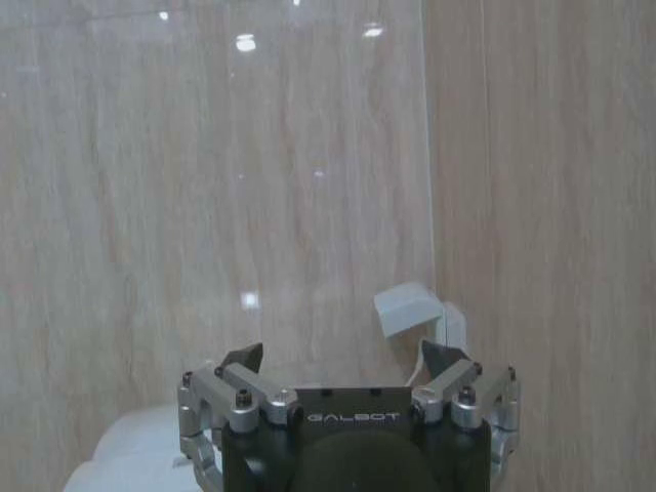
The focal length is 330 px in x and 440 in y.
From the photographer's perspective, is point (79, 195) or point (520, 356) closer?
point (520, 356)

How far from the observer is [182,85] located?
0.687m

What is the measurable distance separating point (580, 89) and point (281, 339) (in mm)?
601

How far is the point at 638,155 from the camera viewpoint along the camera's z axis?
0.241 m

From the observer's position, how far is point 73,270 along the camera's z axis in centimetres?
69.3

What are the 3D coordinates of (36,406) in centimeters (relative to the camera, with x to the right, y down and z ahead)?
(-63.7, 25.3, 69.7)

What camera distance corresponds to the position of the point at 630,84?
24.4 cm

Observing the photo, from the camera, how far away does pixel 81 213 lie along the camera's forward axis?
690mm

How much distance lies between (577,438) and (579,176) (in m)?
0.190

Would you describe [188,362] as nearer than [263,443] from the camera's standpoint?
No

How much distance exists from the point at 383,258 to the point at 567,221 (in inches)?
16.47

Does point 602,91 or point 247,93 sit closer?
point 602,91

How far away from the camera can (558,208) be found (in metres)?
0.326

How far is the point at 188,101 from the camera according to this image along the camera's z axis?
2.261 feet

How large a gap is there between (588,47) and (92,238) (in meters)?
0.846

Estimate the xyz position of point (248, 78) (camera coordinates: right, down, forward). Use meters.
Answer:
(-0.177, -0.270, 0.690)

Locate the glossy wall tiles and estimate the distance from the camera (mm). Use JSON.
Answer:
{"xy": [246, 43], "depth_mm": 684}

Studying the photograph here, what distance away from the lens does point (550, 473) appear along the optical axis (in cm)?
36.4
